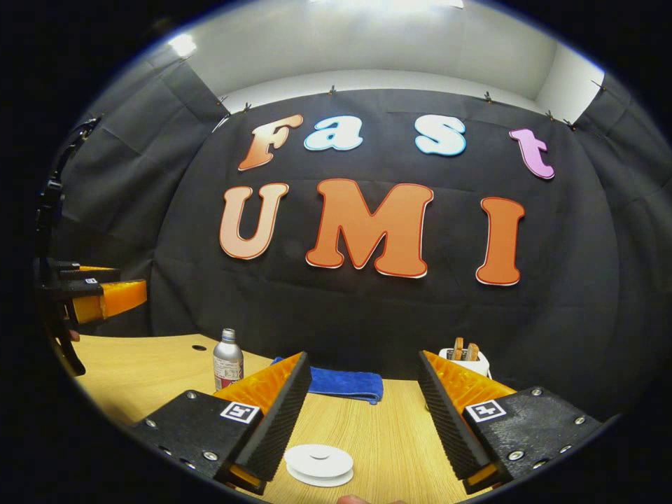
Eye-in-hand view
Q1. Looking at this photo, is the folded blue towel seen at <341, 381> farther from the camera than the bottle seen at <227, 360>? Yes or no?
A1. yes

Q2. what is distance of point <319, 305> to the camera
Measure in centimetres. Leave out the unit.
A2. 62

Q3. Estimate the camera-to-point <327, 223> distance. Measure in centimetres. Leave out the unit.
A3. 65

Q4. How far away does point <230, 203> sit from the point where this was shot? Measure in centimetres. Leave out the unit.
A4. 76

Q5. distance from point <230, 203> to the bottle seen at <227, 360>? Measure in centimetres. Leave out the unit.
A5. 64

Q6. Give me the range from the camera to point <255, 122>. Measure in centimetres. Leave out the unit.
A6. 88

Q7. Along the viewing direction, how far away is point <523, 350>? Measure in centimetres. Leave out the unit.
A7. 42

